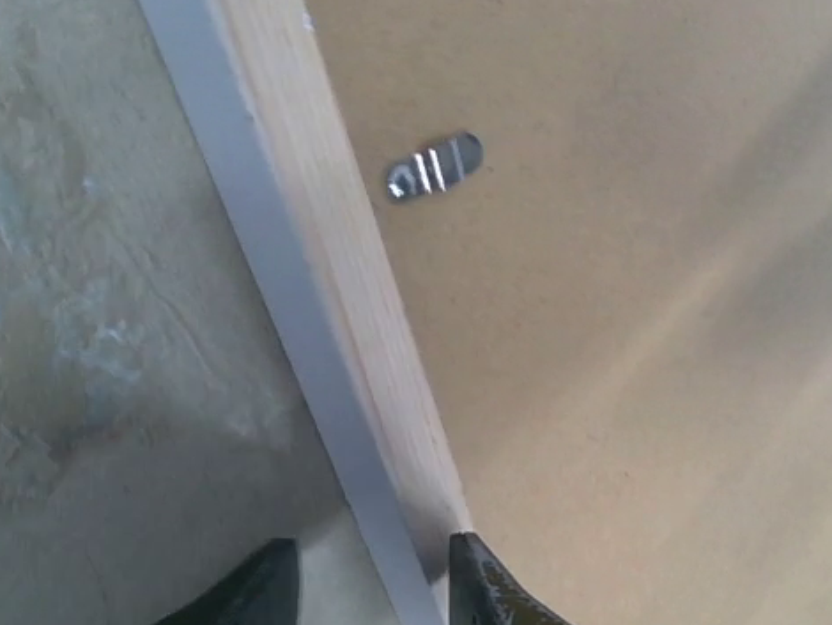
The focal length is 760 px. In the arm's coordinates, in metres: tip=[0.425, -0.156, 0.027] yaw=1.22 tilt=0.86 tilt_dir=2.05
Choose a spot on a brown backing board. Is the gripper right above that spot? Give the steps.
Brown backing board: pixel (685, 277)
Where the gripper would land: (337, 531)
Offset right in the image ≈ 0.111 m
Offset up in the image ≈ 0.049 m
Image right, in the arm's axes = (cos(yaw), sin(yaw)) = (cos(1.22), sin(1.22)) = (0.344, 0.939)
Image up, in the arm's axes = (-sin(yaw), cos(yaw)) = (-0.939, 0.344)
Move = offset right × image right + offset up × image up = 0.111 × (0.344, 0.939) + 0.049 × (-0.939, 0.344) = (-0.008, 0.121) m
Goal = tip + move = (0.425, -0.156) + (-0.008, 0.121) = (0.417, -0.035) m
Length of the move = √((-0.008)² + 0.121²) = 0.121 m
Lined up (within 0.02 m)? 0.121 ≥ 0.02, so no
